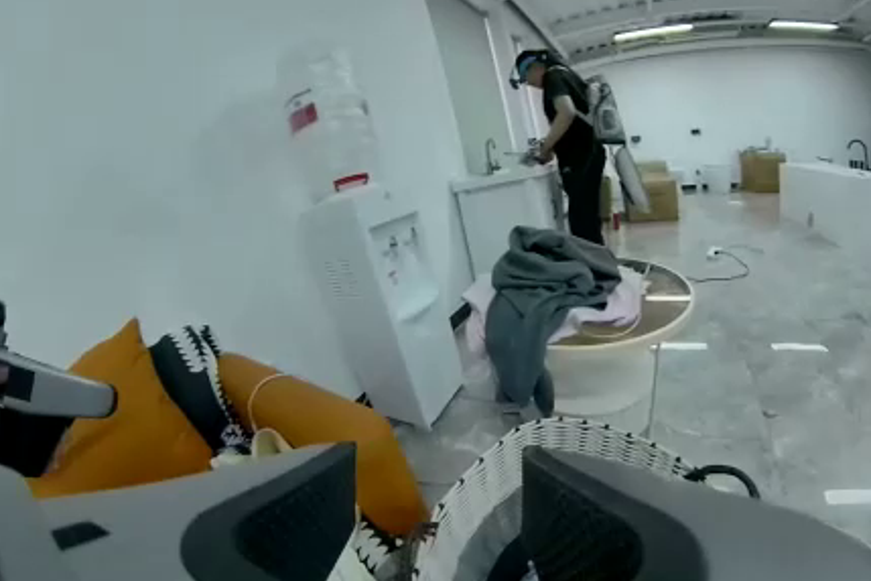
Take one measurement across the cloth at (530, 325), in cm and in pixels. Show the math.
Real span ~ 36.3 cm
Edges: (500, 386), (574, 239)
Span in the image = sqrt((574 - 500)**2 + (386 - 239)**2) = 165 px
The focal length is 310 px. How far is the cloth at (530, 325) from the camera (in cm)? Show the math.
Depth = focal length * real span / span in the image = 310 * 36.3 / 165 = 68.2 cm
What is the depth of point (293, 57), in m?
0.728
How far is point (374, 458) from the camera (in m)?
0.378
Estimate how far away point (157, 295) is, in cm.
62.7
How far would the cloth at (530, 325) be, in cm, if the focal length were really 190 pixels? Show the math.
Depth = focal length * real span / span in the image = 190 * 36.3 / 165 = 41.8 cm
